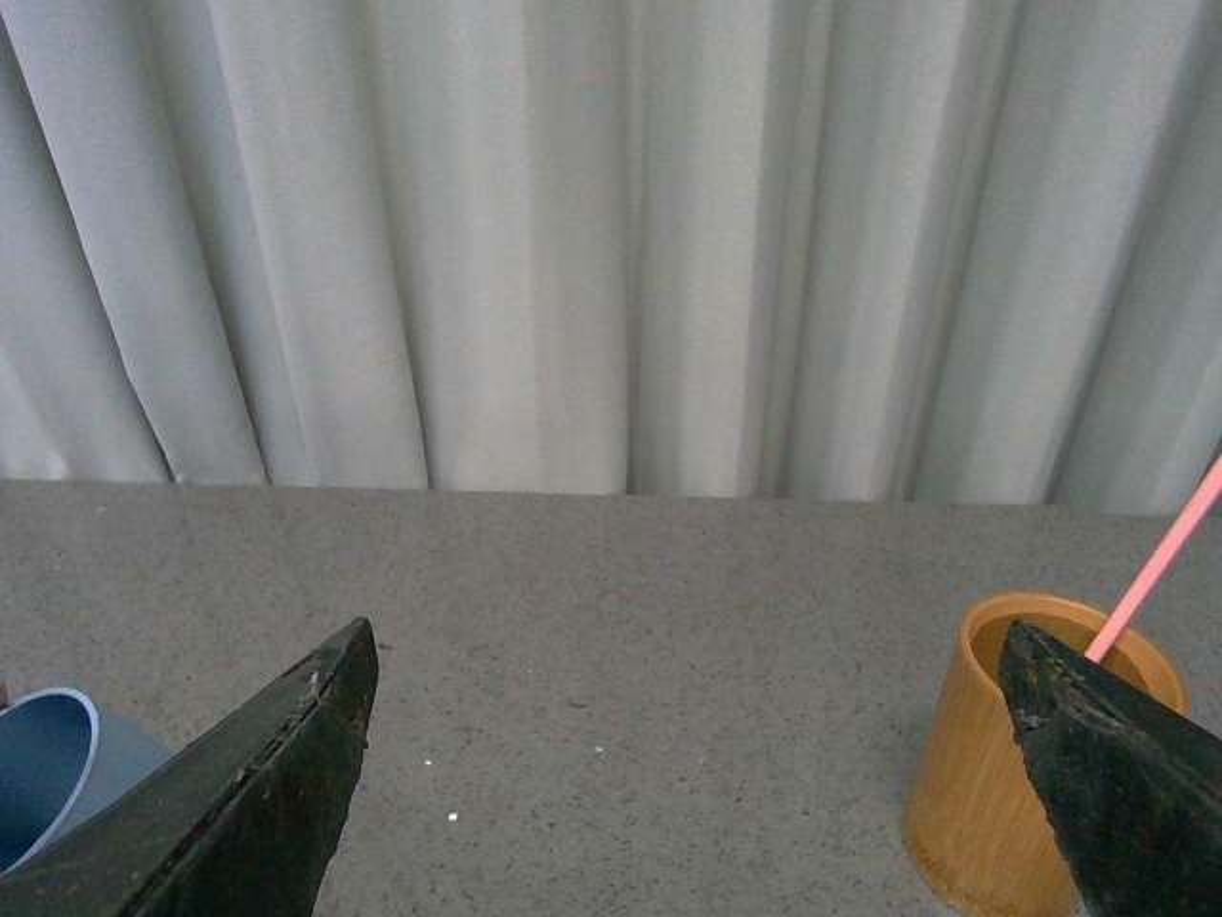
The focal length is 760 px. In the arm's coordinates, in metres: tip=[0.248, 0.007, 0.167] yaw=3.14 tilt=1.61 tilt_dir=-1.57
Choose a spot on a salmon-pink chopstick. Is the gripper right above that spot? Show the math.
Salmon-pink chopstick: pixel (1117, 629)
Going straight down, the gripper lands: below the picture
Error right in the picture ~ 0.196 m
Error up in the picture ~ 0.166 m
Picture right, in the arm's axes = (cos(yaw), sin(yaw)) = (cos(3.14), sin(3.14)) = (-1.000, 0.002)
Picture up, in the arm's axes = (-sin(yaw), cos(yaw)) = (-0.002, -1.000)
Move = error right * picture right + error up * picture up = 0.196 * (-1.000, 0.002) + 0.166 * (-0.002, -1.000) = (-0.196, -0.166) m
New position = tip + move = (0.248, 0.007) + (-0.196, -0.166) = (0.052, -0.159) m
Length of the move = sqrt((-0.196)**2 + (-0.166)**2) = 0.257 m
Lined up (within 0.02 m)? 0.257 >= 0.02, so no
